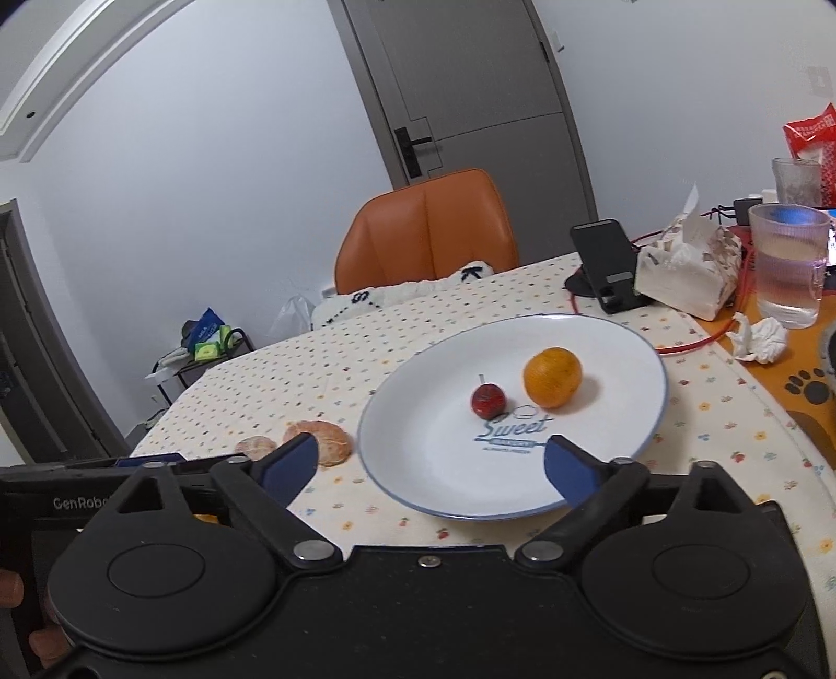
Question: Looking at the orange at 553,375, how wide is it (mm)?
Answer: Just about 41 mm.

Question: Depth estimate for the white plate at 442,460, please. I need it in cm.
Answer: Depth: 25.4 cm.

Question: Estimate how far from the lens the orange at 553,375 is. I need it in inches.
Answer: I'd estimate 9.6 in.

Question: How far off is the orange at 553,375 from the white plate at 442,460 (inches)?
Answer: I get 3.6 in.

